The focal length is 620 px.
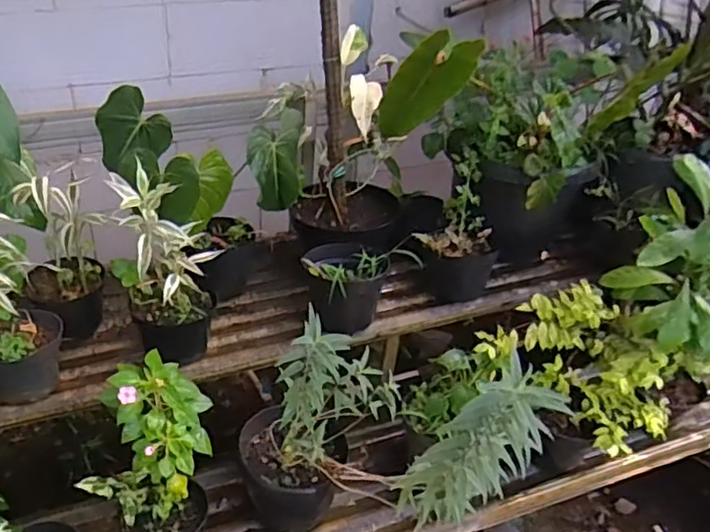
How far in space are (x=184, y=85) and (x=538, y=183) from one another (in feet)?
3.575

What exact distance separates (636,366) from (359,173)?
792 millimetres

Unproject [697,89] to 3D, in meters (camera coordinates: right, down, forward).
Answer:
(0.888, -0.460, 1.859)

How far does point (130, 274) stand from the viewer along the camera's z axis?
1.205m

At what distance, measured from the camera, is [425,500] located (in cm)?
103.4

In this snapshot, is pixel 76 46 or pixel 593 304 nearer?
pixel 593 304

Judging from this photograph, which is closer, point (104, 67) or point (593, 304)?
point (593, 304)

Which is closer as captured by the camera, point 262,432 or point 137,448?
point 137,448

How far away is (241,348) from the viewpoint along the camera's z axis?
1.305 m

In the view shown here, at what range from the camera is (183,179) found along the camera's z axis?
115.1cm

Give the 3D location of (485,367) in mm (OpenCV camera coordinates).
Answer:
(265, 218, 1351)

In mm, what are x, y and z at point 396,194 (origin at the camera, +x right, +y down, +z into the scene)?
(96, -179, 1664)

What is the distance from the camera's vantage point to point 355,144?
157.3 centimetres

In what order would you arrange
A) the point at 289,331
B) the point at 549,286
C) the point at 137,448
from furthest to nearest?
1. the point at 549,286
2. the point at 289,331
3. the point at 137,448

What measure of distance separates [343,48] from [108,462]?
1429 mm

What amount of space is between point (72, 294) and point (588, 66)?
1.333 m

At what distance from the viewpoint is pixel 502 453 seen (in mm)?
908

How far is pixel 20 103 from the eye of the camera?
1.722 metres

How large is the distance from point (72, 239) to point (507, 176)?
3.479 feet

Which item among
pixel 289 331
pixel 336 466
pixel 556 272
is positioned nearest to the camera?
pixel 336 466

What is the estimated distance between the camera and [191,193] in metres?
1.165

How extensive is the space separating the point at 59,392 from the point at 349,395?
573 millimetres

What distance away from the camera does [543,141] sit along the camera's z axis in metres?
1.508
